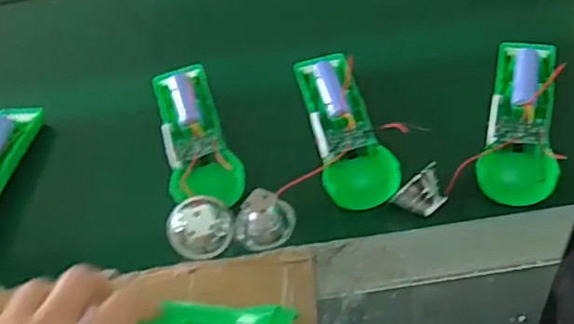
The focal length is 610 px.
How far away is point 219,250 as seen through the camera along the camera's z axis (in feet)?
1.424

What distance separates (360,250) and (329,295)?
39mm

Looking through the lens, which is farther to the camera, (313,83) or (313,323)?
(313,83)

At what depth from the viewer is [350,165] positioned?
0.444 meters

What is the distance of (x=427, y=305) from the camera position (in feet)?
1.210

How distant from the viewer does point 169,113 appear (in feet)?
1.596

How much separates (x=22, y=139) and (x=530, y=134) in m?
0.393

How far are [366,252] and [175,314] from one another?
13.0 centimetres

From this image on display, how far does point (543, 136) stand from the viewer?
1.319 ft

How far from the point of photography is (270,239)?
16.79 inches

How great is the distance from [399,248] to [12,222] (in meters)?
0.307

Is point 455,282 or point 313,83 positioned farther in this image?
point 313,83

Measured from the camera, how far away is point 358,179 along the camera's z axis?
17.26 inches

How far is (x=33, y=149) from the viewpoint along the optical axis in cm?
52.2

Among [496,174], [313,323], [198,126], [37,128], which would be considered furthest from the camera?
[37,128]

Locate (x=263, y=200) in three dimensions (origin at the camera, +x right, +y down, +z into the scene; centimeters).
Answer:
(-1.6, 2.7, 41.9)

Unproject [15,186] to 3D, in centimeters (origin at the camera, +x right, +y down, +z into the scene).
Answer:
(-21.7, 2.0, 50.0)

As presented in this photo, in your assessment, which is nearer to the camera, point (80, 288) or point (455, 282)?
point (80, 288)

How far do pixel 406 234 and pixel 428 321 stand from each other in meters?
0.063

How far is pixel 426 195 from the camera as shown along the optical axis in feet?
1.301

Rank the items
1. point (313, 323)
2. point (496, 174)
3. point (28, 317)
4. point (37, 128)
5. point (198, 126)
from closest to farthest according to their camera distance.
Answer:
point (28, 317) → point (313, 323) → point (496, 174) → point (198, 126) → point (37, 128)

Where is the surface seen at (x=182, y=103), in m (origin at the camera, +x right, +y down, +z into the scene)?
(-0.082, -0.045, 0.486)

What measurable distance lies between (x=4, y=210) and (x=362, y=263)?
0.940 ft
